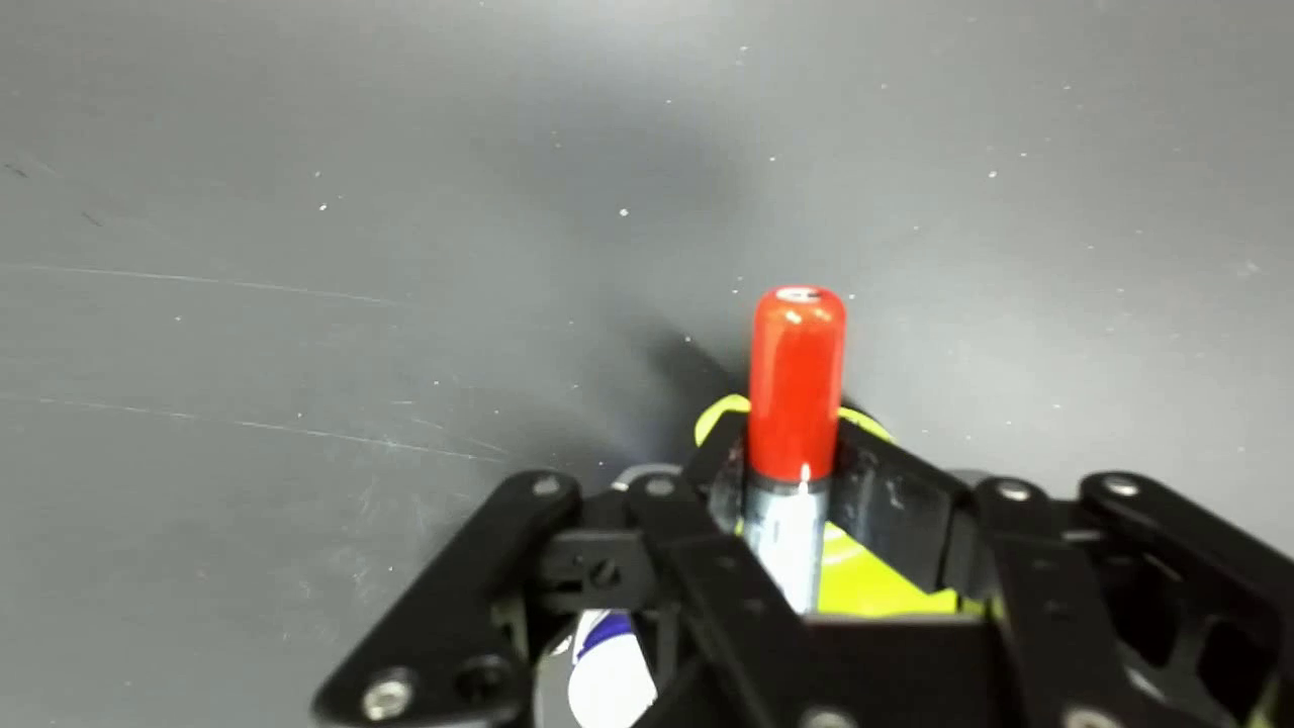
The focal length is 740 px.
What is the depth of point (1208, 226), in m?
0.297
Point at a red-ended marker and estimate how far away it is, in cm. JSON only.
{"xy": [797, 350], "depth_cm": 14.0}
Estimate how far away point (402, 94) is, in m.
0.286
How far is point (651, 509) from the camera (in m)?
0.116
